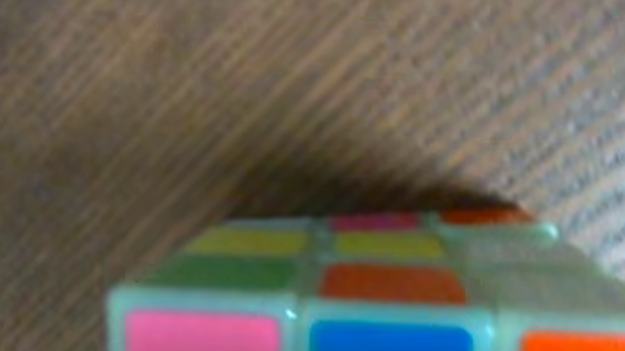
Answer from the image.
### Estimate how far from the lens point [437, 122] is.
11.1 centimetres

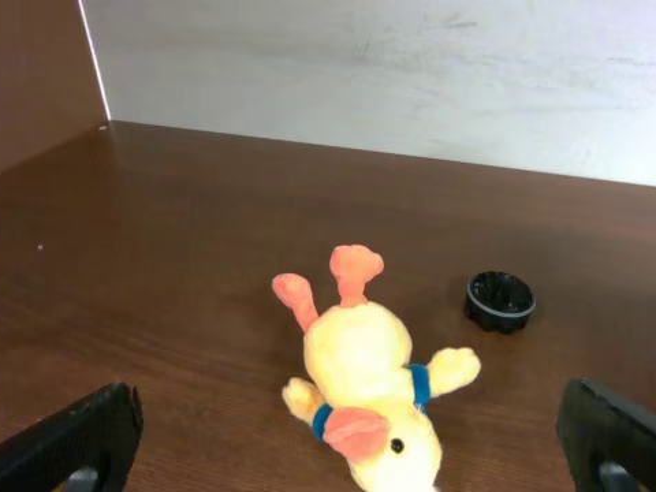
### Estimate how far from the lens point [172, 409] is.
28.8 centimetres

